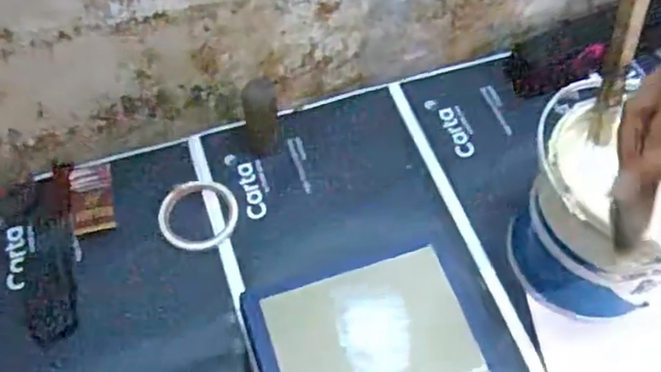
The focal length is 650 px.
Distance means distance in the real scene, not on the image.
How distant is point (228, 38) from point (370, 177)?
25.7 cm

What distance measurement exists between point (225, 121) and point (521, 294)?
1.487 feet

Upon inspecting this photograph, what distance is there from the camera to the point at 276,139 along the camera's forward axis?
892 millimetres

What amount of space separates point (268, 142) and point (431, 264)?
1.063 feet

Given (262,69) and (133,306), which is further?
(262,69)

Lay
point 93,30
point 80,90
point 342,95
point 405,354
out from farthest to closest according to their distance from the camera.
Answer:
point 342,95 > point 80,90 > point 93,30 > point 405,354

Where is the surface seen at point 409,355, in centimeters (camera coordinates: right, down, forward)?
(7.7, 16.5, 62.9)

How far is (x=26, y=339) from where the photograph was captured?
0.742 meters

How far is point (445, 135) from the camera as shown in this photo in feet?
2.955

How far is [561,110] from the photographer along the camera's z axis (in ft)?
2.252

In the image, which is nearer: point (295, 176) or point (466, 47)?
point (295, 176)

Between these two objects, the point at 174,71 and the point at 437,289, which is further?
the point at 174,71

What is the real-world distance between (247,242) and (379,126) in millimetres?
254

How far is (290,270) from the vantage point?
78.7 centimetres

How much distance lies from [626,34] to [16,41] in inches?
24.87

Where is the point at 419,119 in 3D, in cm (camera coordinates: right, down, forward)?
(12.6, -9.5, 91.5)

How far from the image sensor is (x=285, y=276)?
0.780 metres

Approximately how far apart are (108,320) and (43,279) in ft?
0.342

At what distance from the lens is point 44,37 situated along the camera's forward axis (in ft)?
2.345

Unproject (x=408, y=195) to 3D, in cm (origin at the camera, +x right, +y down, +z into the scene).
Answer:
(10.3, 1.3, 85.1)

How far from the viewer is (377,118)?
91.8 centimetres

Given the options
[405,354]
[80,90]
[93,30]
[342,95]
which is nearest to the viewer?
[405,354]

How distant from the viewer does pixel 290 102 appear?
935mm
